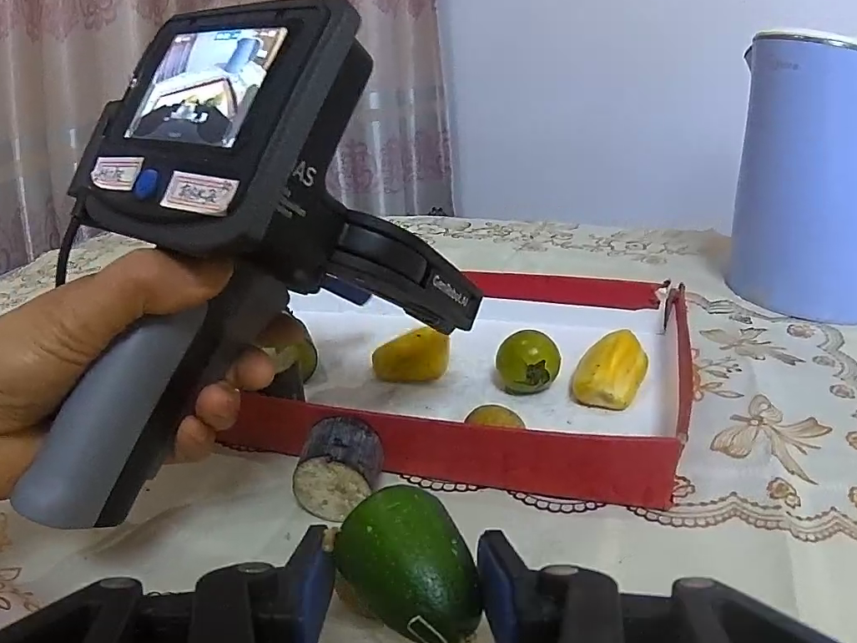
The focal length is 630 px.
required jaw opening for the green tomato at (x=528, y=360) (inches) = 1.4
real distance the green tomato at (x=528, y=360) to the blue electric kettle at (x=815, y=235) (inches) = 11.3
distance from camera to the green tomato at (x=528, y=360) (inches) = 12.8
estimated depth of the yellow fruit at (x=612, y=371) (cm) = 31.2
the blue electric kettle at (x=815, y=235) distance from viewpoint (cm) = 40.0
